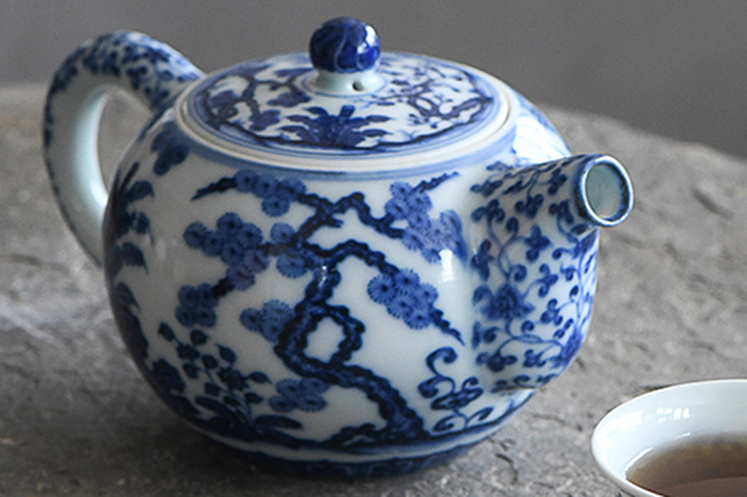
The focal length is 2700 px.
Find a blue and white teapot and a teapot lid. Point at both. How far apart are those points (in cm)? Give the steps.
Blue and white teapot: pixel (332, 245), depth ≈ 59.9 cm
Teapot lid: pixel (346, 100), depth ≈ 61.7 cm
Offset across the image ≈ 3.4 cm
Depth offset = 61.7 - 59.9 = 1.8 cm
Distance = √(offset across the image² + depth offset²) = √(3.4² + 1.8²) = 3.8 cm
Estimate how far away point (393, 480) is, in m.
0.65
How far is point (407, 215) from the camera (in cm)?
60.2
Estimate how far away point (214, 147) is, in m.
0.61
